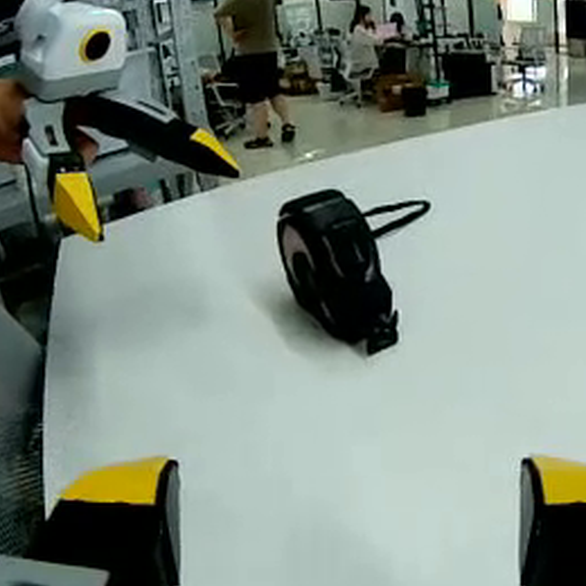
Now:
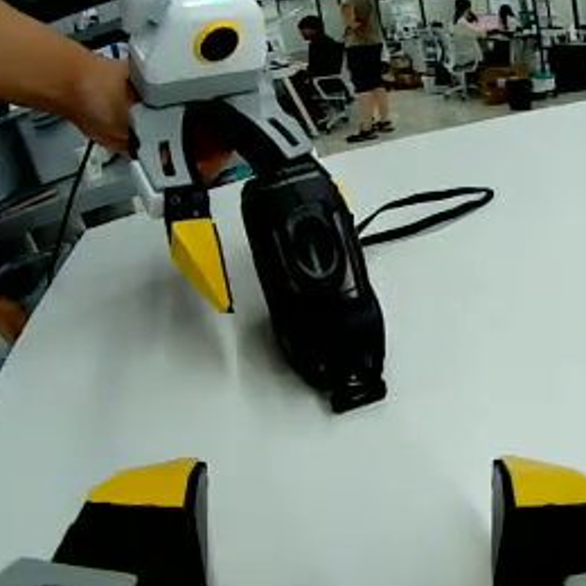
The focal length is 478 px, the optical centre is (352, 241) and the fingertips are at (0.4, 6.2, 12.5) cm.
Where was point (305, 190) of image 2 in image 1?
[339, 210]
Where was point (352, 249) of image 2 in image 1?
[373, 250]
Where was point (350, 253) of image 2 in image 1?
[372, 253]
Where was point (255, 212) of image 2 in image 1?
[306, 226]
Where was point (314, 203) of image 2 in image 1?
[349, 219]
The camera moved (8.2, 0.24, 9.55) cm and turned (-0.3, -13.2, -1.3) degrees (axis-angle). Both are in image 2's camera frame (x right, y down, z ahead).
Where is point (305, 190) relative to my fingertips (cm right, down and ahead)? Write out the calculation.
Same point in image 1: (339, 210)
Lens distortion: small
Without the rotation = (339, 210) rotated by (0.3, 13.2, 1.3) degrees = (451, 208)
Disparity in x = 451 − 305 = 146 px
Pixels from centre = 451 − 352 = 99 px
Depth = (focal length × move right − pixels from centre × move ahead) ÷ disparity = (478 × 8.2 − 99 × 9.55) ÷ 146 = (3919.6 − 945.45) ÷ 146 = 2974.15 ÷ 146 = 20.4 cm
Right of the camera = (x − centre x) × depth ÷ focal length = (305 − 352) × 20.4 ÷ 478 = -2.0 cm
Down from the camera = (y − centre y) × depth ÷ focal length = (190 − 241) × 20.4 ÷ 478 = -2.2 cm
Offset = (right, down, depth) − fingertips = (-2.0, -2.2, 20.4) − (0.4, 6.2, 12.5) = (-2.4, -8.4, 7.9) cm
Is that point where the fingertips would close? no
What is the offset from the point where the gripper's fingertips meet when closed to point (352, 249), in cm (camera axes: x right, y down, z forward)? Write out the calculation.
Same point in image 1: (373, 250)
Lens distortion: small
Without the rotation = (373, 250) rotated by (0.3, 13.2, 1.3) degrees = (486, 250)
Disparity in x = 486 − 352 = 134 px
Pixels from centre = 486 − 352 = 134 px
Depth = (focal length × move right − pixels from centre × move ahead) ÷ disparity = (478 × 8.2 − 134 × 9.55) ÷ 134 = (3919.6 − 1279.7) ÷ 134 = 2639.9 ÷ 134 = 19.7 cm
Right of the camera = (x − centre x) × depth ÷ focal length = (352 − 352) × 19.7 ÷ 478 = 0.0 cm
Down from the camera = (y − centre y) × depth ÷ focal length = (249 − 241) × 19.7 ÷ 478 = 0.3 cm
Offset = (right, down, depth) − fingertips = (0.0, 0.3, 19.7) − (0.4, 6.2, 12.5) = (-0.4, -5.9, 7.2) cm
Is that point where the fingertips would close? no
